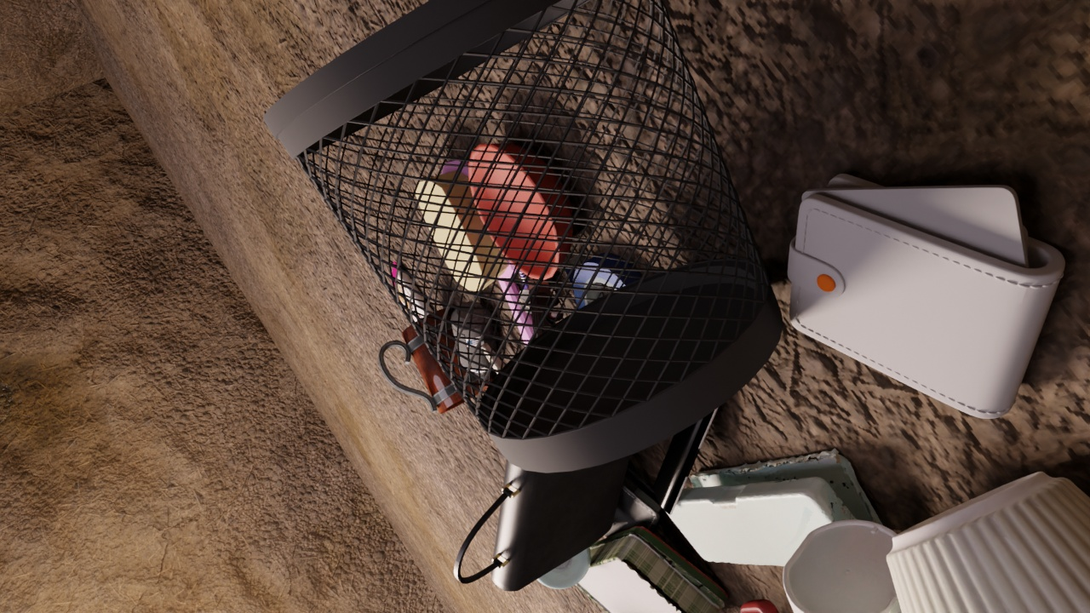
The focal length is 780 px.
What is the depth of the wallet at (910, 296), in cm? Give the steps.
Edges: (788, 266), (1065, 266)
Real size across the view ≈ 13.0 cm
Size in the image = 1065 − 788 = 277 px
Distance from the camera = focal length × real size ÷ size in the image = 780 × 13.0 ÷ 277 = 36.6 cm
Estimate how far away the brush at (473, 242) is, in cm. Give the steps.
Edges: (438, 175), (525, 343)
Real size across the view ≈ 18.8 cm
Size in the image = √((525 − 438)² + (343 − 175)²) = 189 px
Distance from the camera = focal length × real size ÷ size in the image = 780 × 18.8 ÷ 189 = 77.6 cm
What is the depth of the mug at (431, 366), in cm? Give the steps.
Edges: (405, 328), (450, 410)
Real size across the view ≈ 11.8 cm
Size in the image = √((450 − 405)² + (410 − 328)²) = 94 px
Distance from the camera = focal length × real size ÷ size in the image = 780 × 11.8 ÷ 94 = 97.9 cm
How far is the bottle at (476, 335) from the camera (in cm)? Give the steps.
Edges: (463, 305), (483, 378)
Real size across the view ≈ 8.8 cm
Size in the image = √((483 − 463)² + (378 − 305)²) = 76 px
Distance from the camera = focal length × real size ÷ size in the image = 780 × 8.8 ÷ 76 = 90.3 cm
